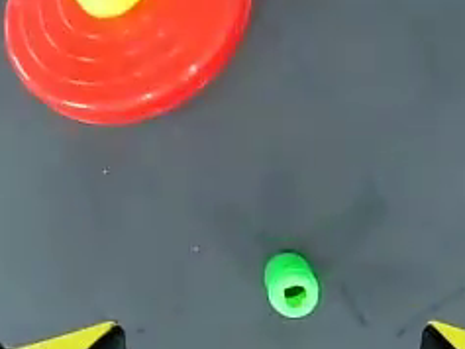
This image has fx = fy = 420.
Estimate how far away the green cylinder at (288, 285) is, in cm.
19.4
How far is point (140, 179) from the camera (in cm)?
24.3
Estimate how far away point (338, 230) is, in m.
0.25
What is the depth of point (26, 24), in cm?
21.6
